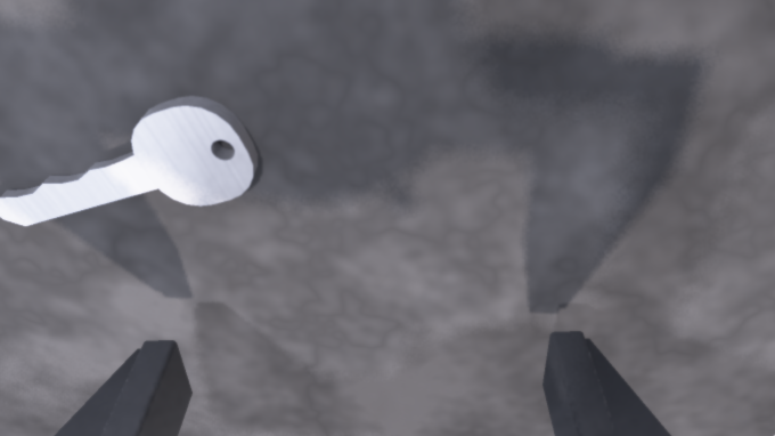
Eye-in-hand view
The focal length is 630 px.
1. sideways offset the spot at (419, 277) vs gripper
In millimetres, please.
right by 11
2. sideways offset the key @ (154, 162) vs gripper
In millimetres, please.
left by 35
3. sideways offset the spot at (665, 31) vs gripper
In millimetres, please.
right by 46
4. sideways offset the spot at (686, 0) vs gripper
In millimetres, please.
right by 48
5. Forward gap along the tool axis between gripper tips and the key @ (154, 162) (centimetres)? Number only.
1.0
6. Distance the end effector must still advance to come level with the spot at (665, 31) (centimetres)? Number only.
0.7
